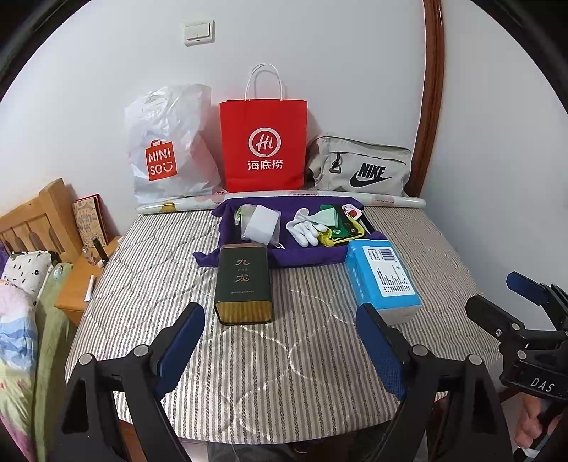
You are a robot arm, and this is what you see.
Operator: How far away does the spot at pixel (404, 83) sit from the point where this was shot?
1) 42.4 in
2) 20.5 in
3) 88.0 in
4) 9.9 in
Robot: 2
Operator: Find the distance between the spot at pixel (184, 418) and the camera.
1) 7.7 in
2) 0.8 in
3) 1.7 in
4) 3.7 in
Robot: 1
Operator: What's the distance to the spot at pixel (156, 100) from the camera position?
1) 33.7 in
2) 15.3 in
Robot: 2
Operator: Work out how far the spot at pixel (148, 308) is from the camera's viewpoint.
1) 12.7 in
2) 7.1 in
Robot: 1
